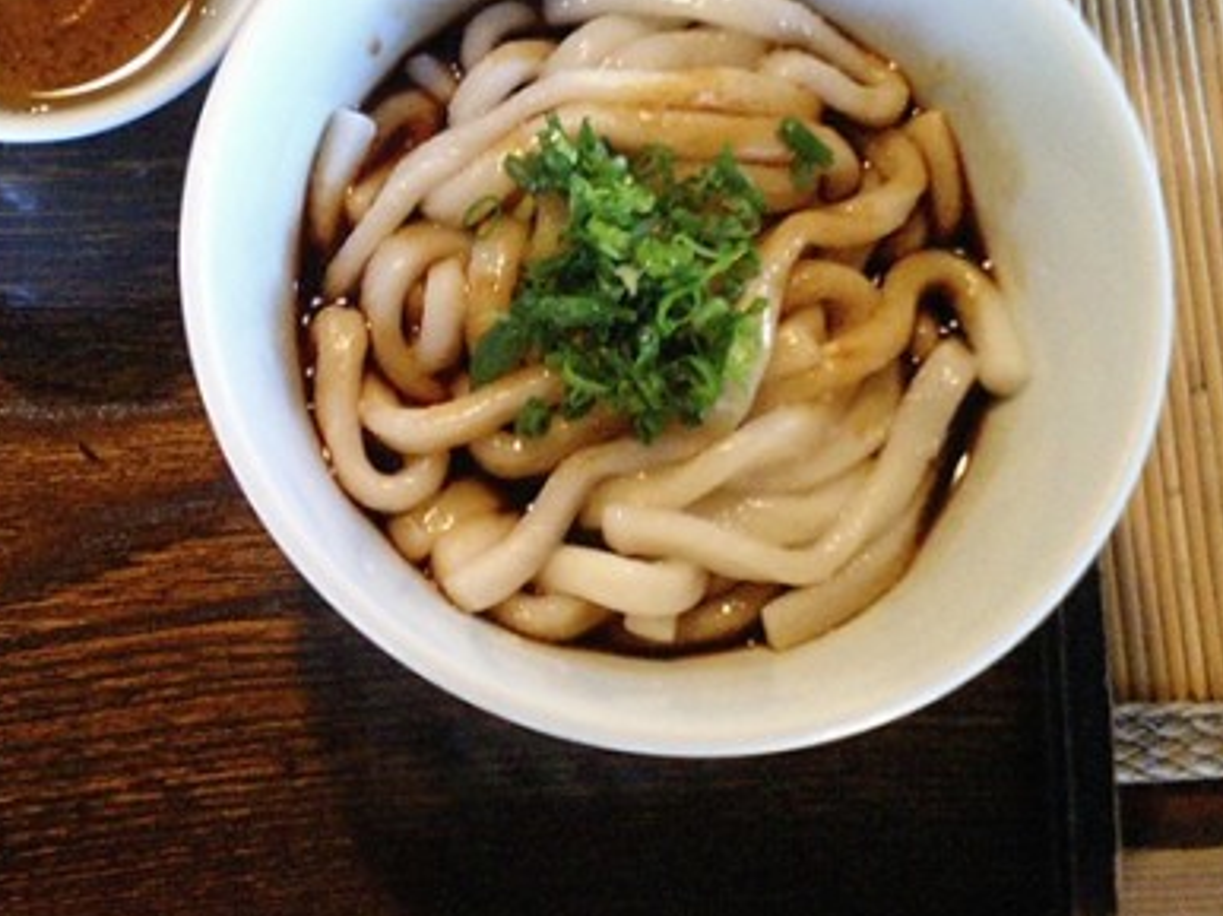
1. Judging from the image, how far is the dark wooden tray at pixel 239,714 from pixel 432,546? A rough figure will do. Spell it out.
fifty-three millimetres
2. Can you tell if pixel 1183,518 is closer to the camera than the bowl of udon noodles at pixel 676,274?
no
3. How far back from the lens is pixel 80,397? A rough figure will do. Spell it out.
four hundred fifty-four millimetres
